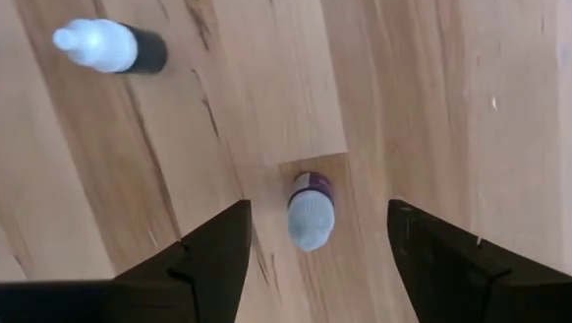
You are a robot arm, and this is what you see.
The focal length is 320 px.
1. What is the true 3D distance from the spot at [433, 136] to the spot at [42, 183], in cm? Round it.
roughly 19 cm
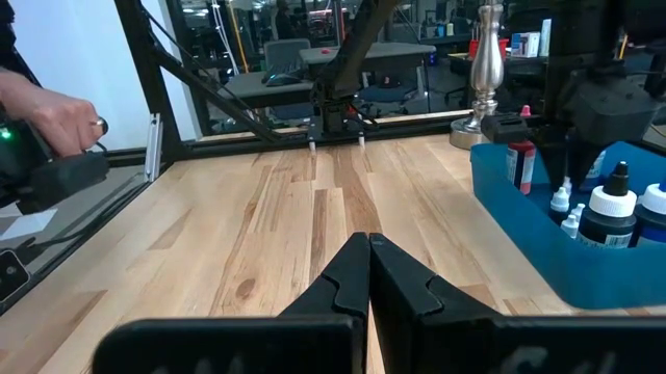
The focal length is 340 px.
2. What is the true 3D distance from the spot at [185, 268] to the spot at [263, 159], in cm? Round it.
roughly 35 cm
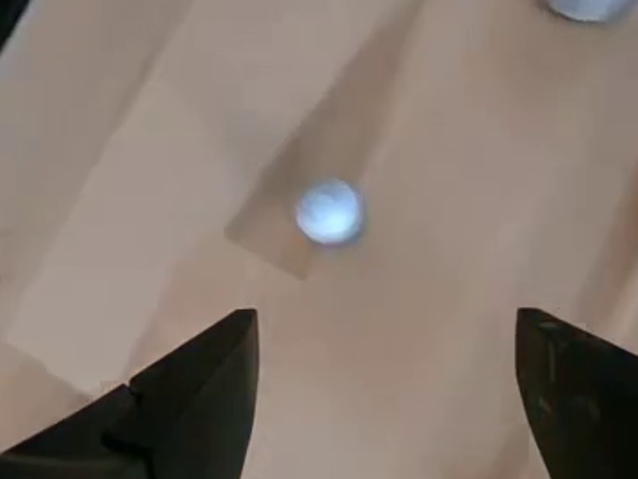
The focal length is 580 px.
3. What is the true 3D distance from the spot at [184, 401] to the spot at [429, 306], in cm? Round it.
roughly 13 cm
